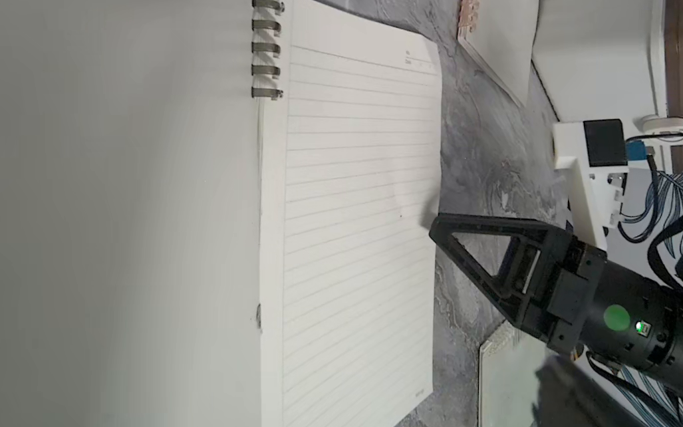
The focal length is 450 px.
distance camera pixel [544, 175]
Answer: That's 60.6 cm.
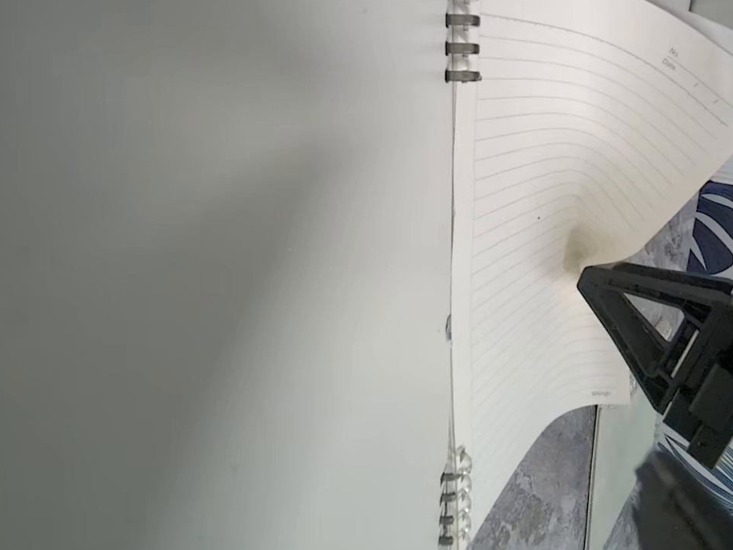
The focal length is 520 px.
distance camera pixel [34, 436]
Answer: That's 12.6 cm.
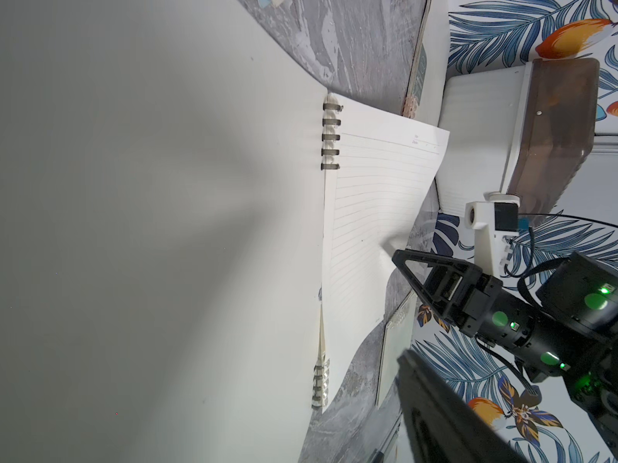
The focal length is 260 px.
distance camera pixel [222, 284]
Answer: That's 13.9 cm.
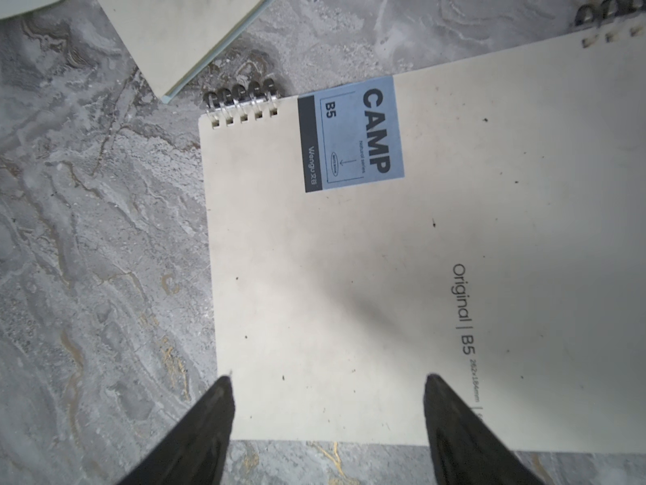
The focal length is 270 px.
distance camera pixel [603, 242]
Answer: That's 12.7 cm.
